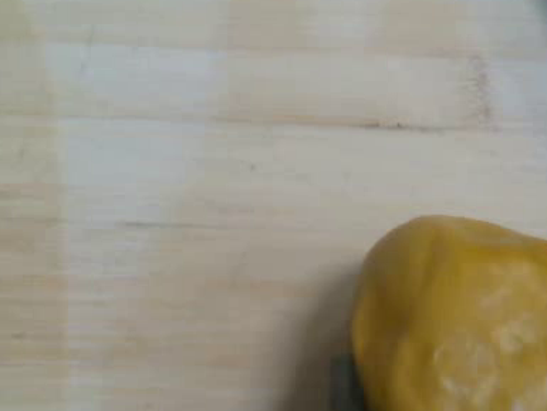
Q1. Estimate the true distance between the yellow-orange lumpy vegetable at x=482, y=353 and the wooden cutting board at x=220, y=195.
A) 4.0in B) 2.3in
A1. A

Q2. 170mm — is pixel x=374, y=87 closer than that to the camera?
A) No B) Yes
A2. A

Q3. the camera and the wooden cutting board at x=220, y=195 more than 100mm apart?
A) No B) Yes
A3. B

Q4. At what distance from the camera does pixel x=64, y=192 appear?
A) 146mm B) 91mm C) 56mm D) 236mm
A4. D

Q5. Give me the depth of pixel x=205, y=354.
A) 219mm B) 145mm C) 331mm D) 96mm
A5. A

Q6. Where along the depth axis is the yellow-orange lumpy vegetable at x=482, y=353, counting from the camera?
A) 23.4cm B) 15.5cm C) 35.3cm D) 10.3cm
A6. B

